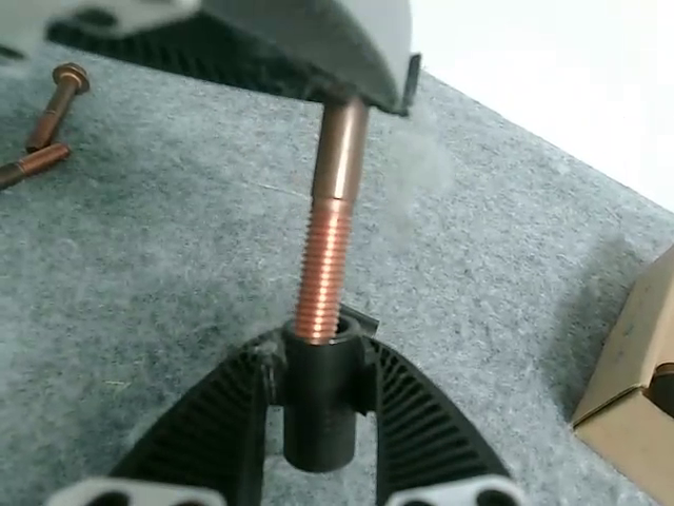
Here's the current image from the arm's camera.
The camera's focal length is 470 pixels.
Relative to the camera, point column 44, row 144 is deeper than point column 341, row 113 by 0.17 m.
Relative to the camera, point column 524, row 481 is deeper than the black sleeve at column 317, row 412 by 0.11 m.
Relative to the camera, point column 615, row 420 is deeper than point column 37, row 415 by 0.04 m.
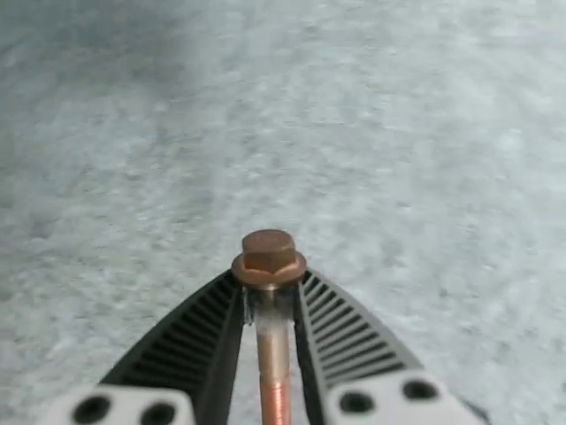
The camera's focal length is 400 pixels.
Relative to the camera, the grey mat at column 397, row 132 is deeper than the bolt at column 270, row 256 by 0.11 m.
Relative to the camera, point column 197, row 267 is deeper than point column 197, row 376 by 0.13 m.
